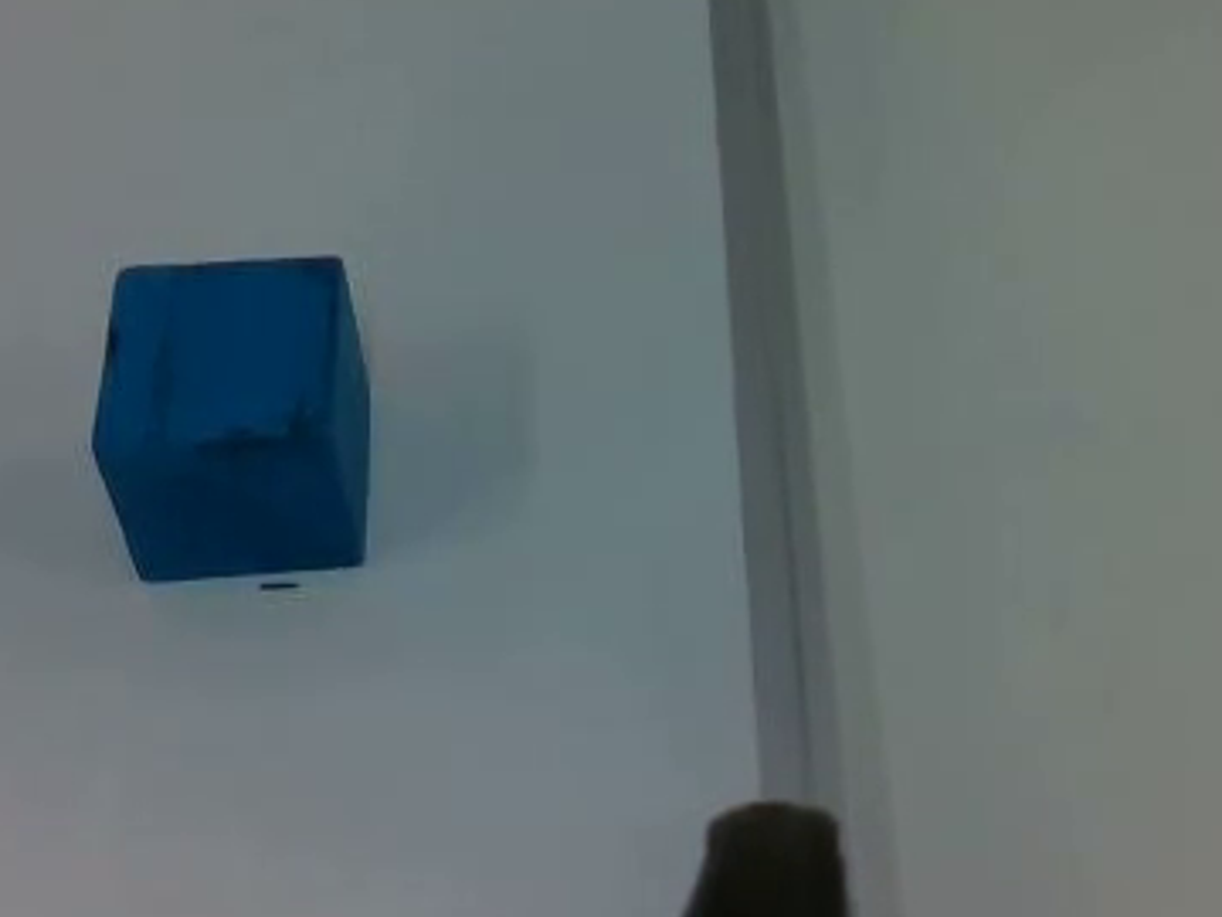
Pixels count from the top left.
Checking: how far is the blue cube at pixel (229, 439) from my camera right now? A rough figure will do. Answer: Roughly 42 centimetres.
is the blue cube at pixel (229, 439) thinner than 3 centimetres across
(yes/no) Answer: no
